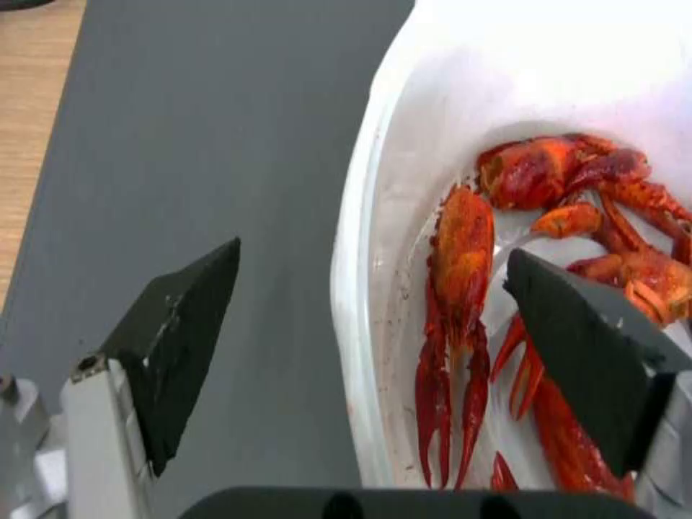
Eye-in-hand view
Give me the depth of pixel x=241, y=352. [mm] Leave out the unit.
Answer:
170
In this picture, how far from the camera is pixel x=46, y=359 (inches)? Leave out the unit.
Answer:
6.3
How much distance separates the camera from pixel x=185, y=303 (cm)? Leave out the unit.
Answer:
9.1
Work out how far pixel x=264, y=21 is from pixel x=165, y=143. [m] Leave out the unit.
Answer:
0.092
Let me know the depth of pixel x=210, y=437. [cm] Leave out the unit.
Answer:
15.8
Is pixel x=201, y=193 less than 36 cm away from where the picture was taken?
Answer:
yes
